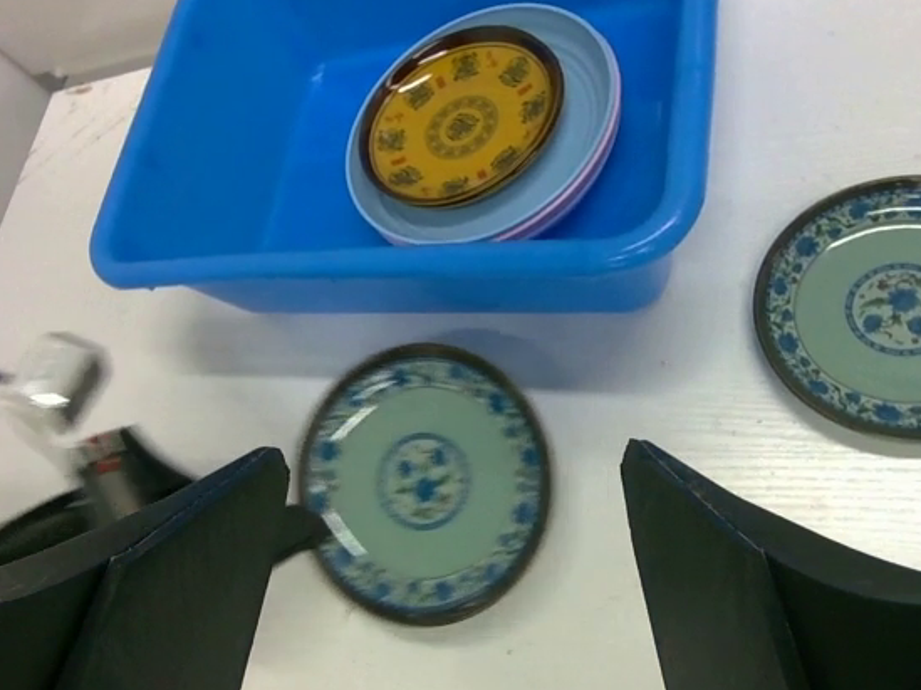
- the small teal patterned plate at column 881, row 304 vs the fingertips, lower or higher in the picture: higher
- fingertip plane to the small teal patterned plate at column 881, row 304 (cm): 17.3
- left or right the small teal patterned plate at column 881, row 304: right
